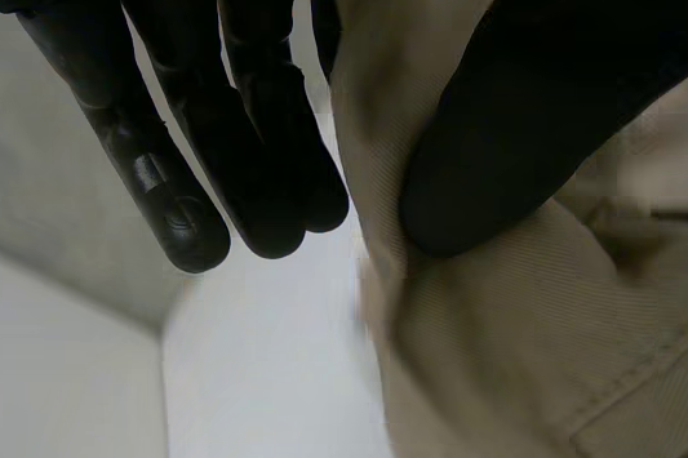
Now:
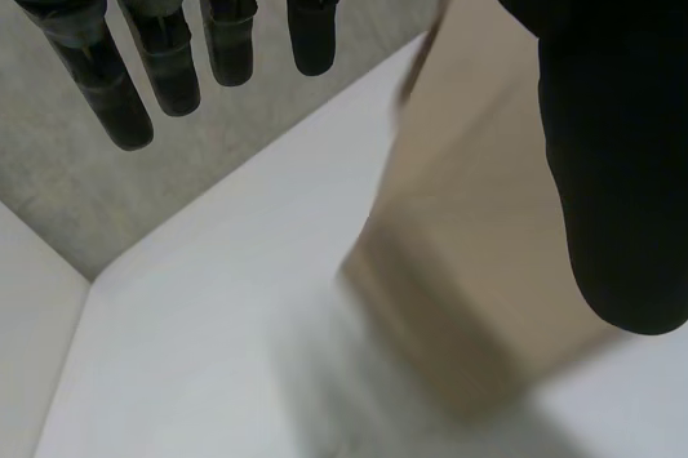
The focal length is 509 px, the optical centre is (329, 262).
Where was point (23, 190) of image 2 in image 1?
[66, 259]
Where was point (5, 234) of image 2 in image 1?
[64, 310]
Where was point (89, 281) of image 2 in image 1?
[157, 329]
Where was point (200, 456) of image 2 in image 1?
out of view
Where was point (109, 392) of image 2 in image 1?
[231, 451]
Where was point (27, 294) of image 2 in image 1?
[107, 366]
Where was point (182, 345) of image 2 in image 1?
[293, 382]
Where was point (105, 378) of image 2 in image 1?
[219, 436]
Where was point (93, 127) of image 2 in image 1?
[115, 174]
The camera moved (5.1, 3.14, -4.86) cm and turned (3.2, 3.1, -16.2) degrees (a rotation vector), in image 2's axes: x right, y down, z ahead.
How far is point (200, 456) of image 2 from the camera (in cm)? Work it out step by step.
Match in image 1: out of view, so can't triangulate
Estimated depth ≈ 32.9 cm
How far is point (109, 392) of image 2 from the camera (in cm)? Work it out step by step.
Match in image 1: (231, 451)
Lens distortion: small
With the camera's turn undone = (231, 451) rotated by (-3.2, -3.1, 16.2) degrees = (145, 446)
Disparity in y = 446 - 392 = 54 px
Pixels from centre = 446 - 262 = 184 px
Depth = (focal length × move down - pixels from centre × move ahead) / disparity = (509 × 3.14 - 184 × (-4.86)) / 54 = (1598.26 - (-894.24)) / 54 = 2492.5 / 54 = 46.2 cm
